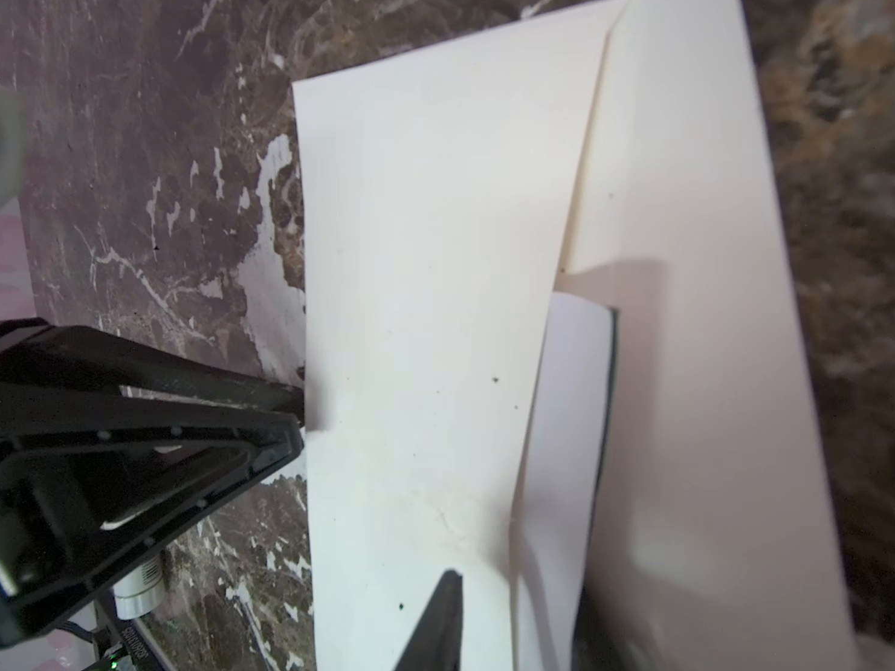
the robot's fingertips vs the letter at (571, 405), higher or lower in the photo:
Lower.
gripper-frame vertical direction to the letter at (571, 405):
Up.
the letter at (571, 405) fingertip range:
37 mm.
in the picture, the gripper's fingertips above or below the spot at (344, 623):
Above.
